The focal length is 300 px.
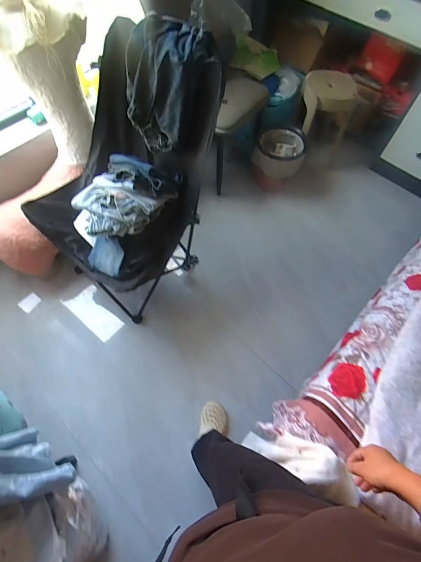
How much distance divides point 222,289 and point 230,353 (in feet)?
1.024

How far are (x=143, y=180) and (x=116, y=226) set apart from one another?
180mm

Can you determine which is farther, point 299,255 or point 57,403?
point 299,255

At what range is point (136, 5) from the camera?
127.7 centimetres

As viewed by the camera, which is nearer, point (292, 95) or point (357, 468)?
point (357, 468)

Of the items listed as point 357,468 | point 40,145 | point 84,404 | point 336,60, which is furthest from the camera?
point 336,60

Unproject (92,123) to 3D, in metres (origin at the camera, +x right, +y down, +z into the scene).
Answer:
(-0.469, -0.628, 1.206)

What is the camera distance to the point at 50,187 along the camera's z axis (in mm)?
1336

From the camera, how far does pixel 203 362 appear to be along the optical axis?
1.346 metres

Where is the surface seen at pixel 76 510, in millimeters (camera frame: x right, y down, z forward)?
(-387, 666, 880)

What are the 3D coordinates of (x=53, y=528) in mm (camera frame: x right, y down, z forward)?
(-413, 649, 795)

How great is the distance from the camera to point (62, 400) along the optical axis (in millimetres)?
1267

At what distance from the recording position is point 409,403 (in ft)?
2.667

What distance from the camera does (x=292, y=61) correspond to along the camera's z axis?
5.799 feet

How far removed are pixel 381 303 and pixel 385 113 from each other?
1.318 metres

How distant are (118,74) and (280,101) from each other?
2.843 feet

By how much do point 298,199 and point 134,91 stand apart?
3.581 ft

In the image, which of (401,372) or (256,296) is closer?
(401,372)

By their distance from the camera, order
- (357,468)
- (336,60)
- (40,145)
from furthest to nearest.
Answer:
(336,60) → (40,145) → (357,468)

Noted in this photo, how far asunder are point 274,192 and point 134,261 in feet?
3.359

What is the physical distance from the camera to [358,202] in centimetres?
171.5

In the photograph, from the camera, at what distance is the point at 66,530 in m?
0.818

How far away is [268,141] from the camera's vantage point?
164.7 centimetres
